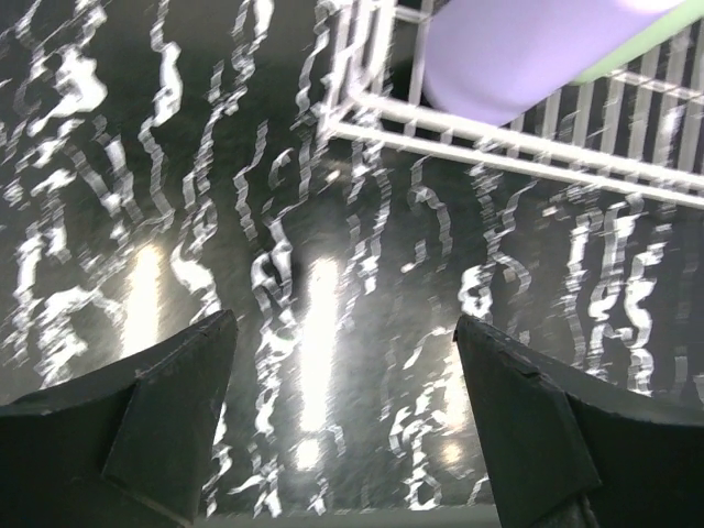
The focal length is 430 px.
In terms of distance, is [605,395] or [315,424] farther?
[315,424]

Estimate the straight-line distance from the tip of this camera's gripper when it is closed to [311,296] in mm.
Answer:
171

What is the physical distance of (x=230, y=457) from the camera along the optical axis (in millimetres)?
310

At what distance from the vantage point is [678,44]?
0.386 metres

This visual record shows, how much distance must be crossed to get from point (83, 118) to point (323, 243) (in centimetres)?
17.7

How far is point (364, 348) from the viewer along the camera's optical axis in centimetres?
33.0

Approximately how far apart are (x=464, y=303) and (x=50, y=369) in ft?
0.984

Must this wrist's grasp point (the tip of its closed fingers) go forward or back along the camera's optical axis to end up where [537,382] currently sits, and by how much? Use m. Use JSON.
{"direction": "back", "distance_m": 0.060}

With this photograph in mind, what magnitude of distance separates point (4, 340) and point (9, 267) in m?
0.047

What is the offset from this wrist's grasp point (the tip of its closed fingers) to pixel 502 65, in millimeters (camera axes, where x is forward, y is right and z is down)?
(77, 81, -127)

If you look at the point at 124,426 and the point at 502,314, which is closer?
the point at 124,426

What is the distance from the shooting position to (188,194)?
29.2cm

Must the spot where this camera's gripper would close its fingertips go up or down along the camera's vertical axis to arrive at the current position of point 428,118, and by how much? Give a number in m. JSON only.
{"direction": "up", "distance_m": 0.097}

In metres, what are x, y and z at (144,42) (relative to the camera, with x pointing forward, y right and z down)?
(0.280, -0.138, -0.149)

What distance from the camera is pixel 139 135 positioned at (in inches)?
11.13

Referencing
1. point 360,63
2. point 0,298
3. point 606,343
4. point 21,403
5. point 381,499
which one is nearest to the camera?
point 21,403

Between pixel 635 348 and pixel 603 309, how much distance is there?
0.176 ft

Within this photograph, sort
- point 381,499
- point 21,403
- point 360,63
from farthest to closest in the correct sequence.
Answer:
point 381,499, point 360,63, point 21,403

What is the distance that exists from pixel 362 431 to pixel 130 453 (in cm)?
27.5

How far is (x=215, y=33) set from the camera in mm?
290

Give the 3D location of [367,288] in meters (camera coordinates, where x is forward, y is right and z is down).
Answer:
(0.328, 0.011, 0.016)

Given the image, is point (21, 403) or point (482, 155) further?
point (482, 155)

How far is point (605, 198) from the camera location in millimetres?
376

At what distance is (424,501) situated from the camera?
0.350m

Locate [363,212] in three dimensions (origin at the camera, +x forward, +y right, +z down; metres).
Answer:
(0.323, 0.007, -0.041)

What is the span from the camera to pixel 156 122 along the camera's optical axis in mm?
285

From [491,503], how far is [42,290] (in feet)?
1.255
